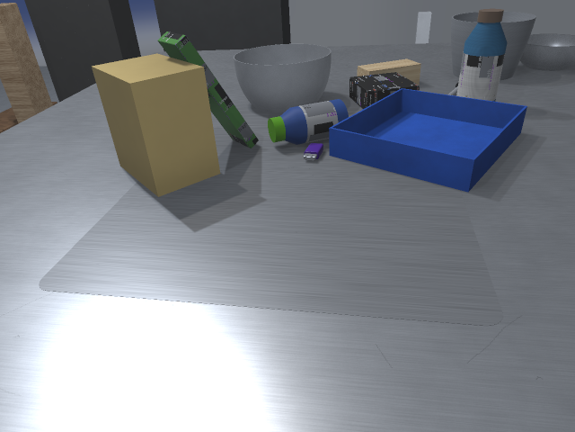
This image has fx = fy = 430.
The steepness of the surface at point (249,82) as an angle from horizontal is 81 degrees.
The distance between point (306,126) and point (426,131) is 157 mm.
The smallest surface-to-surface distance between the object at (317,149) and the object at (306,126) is 9 mm.
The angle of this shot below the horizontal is 32 degrees.
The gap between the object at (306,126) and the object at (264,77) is 77 mm.
